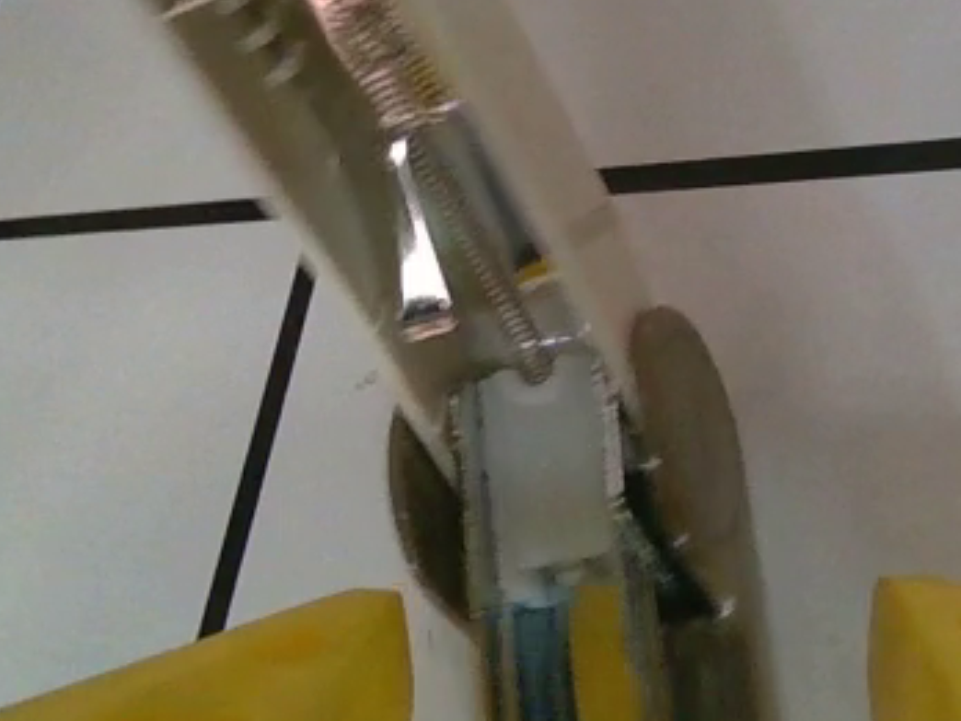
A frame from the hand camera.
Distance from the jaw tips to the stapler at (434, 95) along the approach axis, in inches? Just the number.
0.5
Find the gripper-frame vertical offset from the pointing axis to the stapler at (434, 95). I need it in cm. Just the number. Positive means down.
-4.5
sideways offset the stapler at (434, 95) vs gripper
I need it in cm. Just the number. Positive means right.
-1.6
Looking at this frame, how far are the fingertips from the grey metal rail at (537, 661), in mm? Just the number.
9
